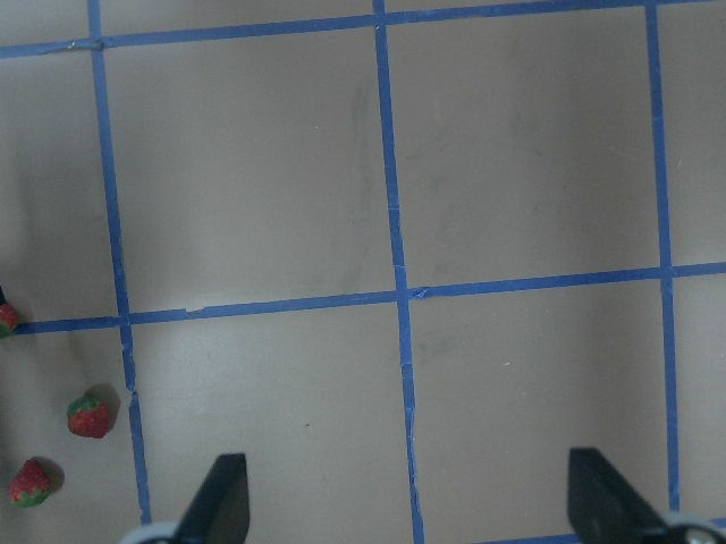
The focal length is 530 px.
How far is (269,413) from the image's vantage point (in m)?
0.46

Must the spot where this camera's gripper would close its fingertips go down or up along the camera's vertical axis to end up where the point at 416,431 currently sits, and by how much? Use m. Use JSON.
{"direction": "down", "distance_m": 0.082}

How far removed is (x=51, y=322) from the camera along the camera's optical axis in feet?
1.50

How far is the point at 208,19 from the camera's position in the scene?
0.45 meters

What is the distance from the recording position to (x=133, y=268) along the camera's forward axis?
45.6 cm

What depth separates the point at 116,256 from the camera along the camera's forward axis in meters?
0.46

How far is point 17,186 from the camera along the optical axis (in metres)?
0.45

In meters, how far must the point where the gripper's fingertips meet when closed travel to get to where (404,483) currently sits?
0.34

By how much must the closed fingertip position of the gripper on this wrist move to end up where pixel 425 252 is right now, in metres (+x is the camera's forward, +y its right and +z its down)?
(0.300, 0.041, -0.077)

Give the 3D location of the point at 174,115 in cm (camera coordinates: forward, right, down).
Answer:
(45.1, -16.3, -13.6)

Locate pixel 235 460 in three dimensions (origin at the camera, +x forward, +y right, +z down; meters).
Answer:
(0.140, -0.034, 0.050)

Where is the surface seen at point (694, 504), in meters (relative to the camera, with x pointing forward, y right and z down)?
(0.476, 0.301, 0.211)

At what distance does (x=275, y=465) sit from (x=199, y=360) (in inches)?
4.50

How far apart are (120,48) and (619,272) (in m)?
0.47

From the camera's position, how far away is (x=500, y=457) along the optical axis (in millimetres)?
471

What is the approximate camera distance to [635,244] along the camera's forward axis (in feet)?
1.52

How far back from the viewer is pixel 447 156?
1.500 ft

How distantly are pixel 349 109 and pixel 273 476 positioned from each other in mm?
329

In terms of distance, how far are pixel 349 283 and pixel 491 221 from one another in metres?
0.14

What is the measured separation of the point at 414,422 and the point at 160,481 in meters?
0.23

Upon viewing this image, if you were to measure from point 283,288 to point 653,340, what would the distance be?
33.3 cm

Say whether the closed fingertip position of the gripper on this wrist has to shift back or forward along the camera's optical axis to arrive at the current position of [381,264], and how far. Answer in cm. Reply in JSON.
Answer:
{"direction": "forward", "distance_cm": 30.0}
